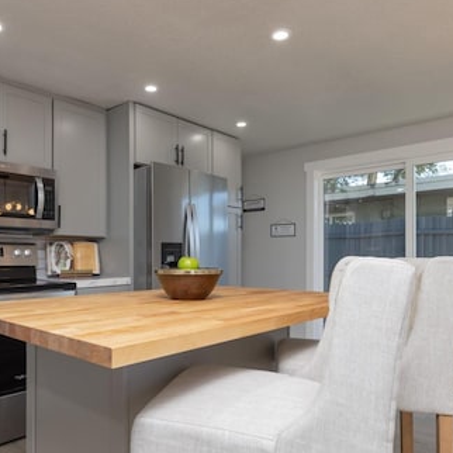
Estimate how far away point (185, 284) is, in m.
1.47
